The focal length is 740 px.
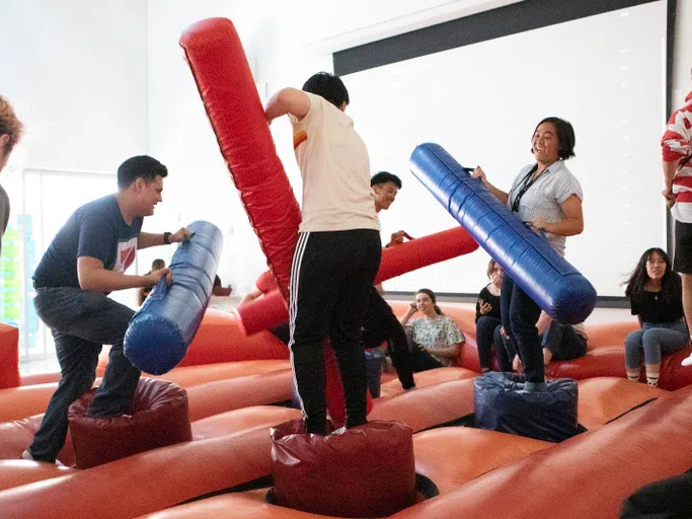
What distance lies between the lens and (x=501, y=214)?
301 centimetres

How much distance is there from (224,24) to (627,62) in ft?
11.9

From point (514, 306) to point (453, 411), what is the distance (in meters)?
0.71

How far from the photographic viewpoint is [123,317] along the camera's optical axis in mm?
2871

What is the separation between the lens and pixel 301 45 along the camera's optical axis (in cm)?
744

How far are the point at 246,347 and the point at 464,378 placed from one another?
5.38ft

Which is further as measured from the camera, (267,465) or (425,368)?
(425,368)

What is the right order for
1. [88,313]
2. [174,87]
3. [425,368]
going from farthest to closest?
[174,87] → [425,368] → [88,313]

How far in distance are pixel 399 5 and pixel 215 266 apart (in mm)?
4032

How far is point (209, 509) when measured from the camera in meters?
2.08

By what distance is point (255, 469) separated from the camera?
104 inches

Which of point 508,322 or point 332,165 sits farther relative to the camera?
point 508,322

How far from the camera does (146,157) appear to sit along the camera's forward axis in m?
3.02

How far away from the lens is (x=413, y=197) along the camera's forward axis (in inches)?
260

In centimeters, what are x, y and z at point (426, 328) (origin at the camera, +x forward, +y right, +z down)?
(502, 54, 47)

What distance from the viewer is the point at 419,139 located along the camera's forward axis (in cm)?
656

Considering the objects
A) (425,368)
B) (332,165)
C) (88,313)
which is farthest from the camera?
(425,368)

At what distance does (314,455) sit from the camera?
2.22m

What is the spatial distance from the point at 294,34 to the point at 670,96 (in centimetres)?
390

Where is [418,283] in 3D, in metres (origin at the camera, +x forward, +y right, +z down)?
(6.54, 0.64, 0.21)

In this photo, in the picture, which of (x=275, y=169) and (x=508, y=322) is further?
(x=508, y=322)

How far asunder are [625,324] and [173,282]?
305cm

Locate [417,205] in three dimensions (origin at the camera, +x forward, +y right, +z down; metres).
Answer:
(6.56, 0.64, -0.48)
